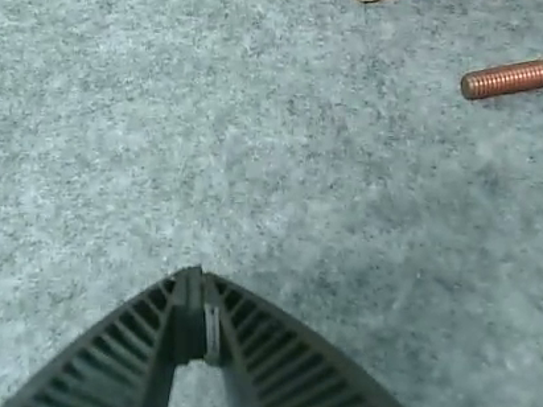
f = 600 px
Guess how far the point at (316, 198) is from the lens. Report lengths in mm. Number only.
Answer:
195
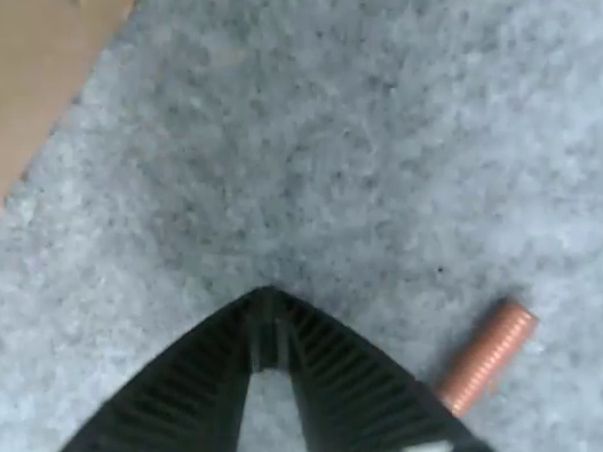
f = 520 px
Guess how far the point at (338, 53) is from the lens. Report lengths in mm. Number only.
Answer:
109
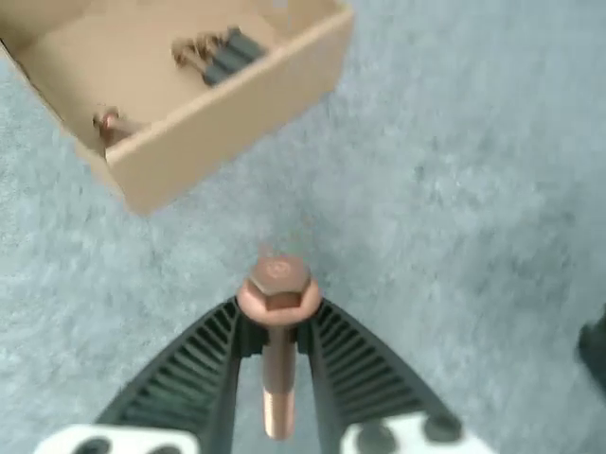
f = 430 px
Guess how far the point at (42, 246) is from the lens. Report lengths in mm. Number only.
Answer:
269
